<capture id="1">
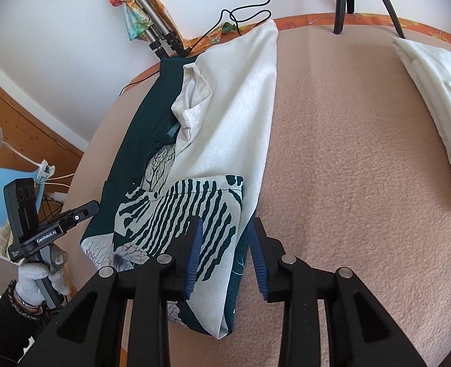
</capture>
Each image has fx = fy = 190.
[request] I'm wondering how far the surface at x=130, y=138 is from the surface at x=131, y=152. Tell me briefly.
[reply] Approximately 43 millimetres.
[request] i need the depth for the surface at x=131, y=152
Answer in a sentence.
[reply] The camera is 272 millimetres from the surface at x=131, y=152.
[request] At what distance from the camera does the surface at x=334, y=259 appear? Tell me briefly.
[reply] 105 millimetres or so.
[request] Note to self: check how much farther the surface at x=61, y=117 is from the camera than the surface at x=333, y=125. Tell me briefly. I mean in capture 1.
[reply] 856 millimetres more distance.
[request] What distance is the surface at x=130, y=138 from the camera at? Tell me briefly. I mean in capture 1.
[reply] Roughly 297 millimetres.
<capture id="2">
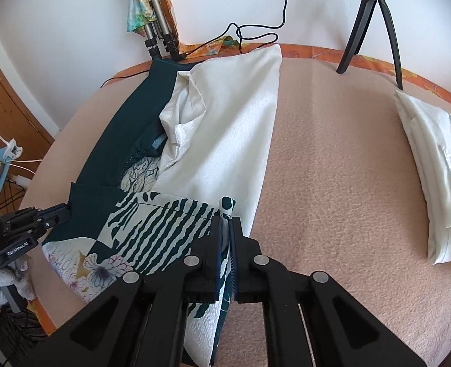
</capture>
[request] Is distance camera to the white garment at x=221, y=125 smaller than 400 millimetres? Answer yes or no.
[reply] yes
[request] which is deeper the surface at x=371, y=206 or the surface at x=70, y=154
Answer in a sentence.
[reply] It's the surface at x=70, y=154.
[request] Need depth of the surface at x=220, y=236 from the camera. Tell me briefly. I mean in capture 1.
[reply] Estimated at 132 millimetres.
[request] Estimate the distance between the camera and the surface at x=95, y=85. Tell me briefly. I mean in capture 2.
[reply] Roughly 584 millimetres from the viewpoint.
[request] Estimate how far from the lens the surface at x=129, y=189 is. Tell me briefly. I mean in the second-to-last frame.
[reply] Roughly 231 millimetres.
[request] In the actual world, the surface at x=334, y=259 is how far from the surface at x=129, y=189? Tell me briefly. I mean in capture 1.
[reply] Approximately 239 millimetres.
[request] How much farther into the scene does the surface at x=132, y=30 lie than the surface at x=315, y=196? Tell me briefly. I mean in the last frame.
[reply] Close to 145 millimetres.
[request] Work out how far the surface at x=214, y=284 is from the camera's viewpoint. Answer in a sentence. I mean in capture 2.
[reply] It's about 68 millimetres away.
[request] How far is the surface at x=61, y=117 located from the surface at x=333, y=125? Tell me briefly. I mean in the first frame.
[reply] Close to 1651 millimetres.
